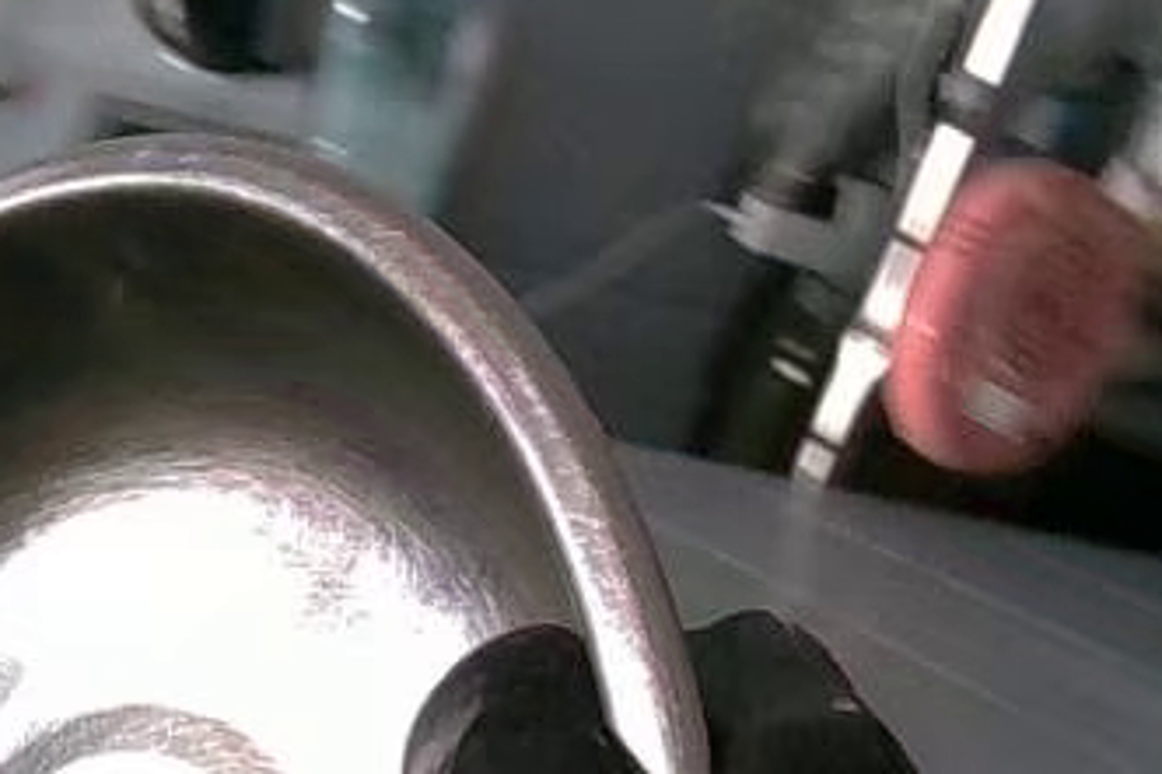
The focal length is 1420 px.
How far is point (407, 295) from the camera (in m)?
0.104
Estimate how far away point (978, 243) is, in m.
0.668
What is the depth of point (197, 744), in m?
0.144
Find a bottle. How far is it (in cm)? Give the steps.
Position in the image: (383, 124)
Edge pixels: (321, 45), (451, 49)
Size in the image = √((451 - 321)² + (49 - 45)²) = 130 px
Actual size ≈ 6.2 cm
Depth = focal length × actual size / size in the image = 1420 × 6.2 / 130 = 67.7 cm
